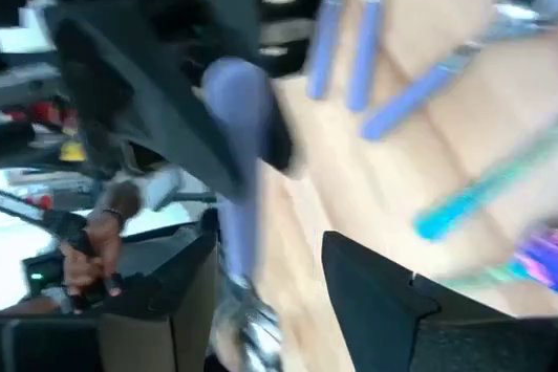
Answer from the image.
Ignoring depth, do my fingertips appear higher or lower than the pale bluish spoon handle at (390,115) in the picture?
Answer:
The fingertips are lower in the picture.
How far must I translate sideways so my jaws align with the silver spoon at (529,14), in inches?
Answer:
5 inches right to line up with the silver spoon at (529,14).
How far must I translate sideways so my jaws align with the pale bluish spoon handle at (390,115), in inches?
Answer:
4 inches right to line up with the pale bluish spoon handle at (390,115).
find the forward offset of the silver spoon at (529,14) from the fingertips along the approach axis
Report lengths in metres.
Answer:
About 0.10 metres.
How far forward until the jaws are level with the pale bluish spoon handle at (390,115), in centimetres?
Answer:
Roughly 17 centimetres.
